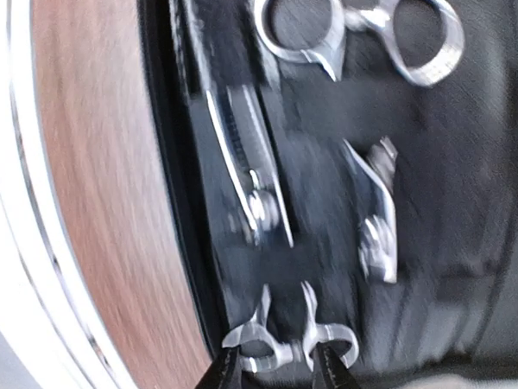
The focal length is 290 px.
- To get the black case at [462, 315] out of the picture by the shortest sideways route, do I slide it right or left?
- Right
- Suppose the image is cut in two down the middle and only the right piece is saved. Is the part of the black case at [462, 315] in the saved piece?
- Yes
